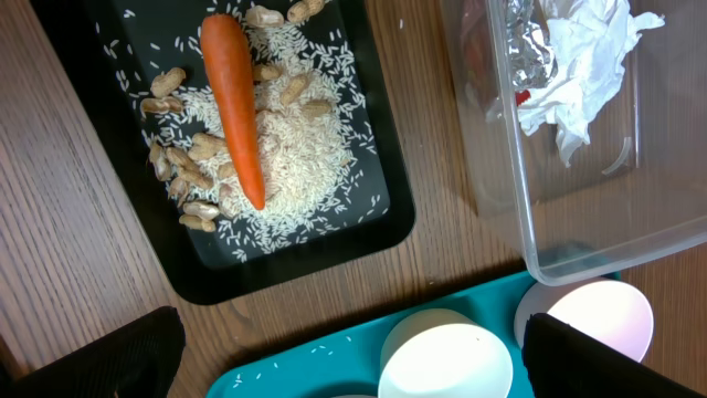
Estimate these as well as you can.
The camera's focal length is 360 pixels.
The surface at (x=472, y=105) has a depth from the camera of 27.1 cm.
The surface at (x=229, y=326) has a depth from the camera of 31.7 cm.
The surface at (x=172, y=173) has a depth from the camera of 26.9 cm.
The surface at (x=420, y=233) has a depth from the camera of 31.9 cm.
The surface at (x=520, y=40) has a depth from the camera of 23.9 cm.
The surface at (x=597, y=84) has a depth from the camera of 27.3 cm.
